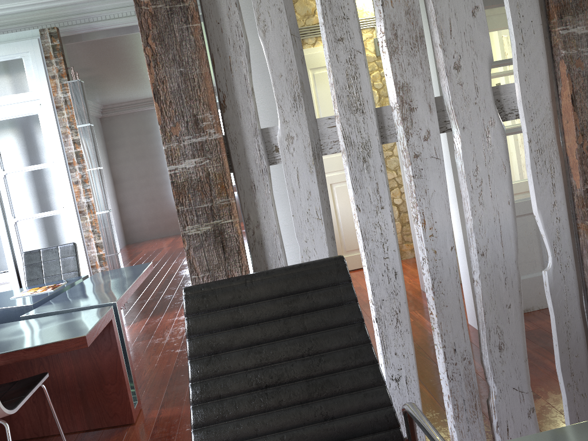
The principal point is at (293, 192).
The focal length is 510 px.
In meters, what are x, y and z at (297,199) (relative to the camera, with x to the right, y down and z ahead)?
(0.01, 0.02, 1.60)

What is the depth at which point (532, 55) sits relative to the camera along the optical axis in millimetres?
1646

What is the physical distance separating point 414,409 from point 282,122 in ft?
2.89

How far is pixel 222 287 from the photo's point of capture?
1.26 metres

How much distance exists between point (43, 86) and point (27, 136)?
64 cm

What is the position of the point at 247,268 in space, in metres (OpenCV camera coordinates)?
(-0.14, 0.23, 1.55)

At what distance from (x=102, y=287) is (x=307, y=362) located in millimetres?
2474

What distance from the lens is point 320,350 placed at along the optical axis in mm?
1256

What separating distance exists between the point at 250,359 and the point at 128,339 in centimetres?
345

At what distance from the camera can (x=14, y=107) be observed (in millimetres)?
4506

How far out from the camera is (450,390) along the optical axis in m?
1.69

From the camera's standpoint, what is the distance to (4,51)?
14.6 feet

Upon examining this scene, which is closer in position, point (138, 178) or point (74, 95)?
point (74, 95)

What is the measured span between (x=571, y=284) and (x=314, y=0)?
407 centimetres

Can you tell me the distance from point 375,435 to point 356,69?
1036mm

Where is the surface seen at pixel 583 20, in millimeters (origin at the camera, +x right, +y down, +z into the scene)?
(916, -544, 1611)

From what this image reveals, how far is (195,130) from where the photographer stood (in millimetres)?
1512

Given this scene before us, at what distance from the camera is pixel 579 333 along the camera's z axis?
1.72 m

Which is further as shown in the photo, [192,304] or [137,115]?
[137,115]

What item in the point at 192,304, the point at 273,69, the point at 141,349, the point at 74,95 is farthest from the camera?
the point at 74,95

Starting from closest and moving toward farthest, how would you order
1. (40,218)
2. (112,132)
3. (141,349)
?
(141,349)
(40,218)
(112,132)

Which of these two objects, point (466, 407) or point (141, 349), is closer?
point (466, 407)

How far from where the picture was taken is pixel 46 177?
4.91m
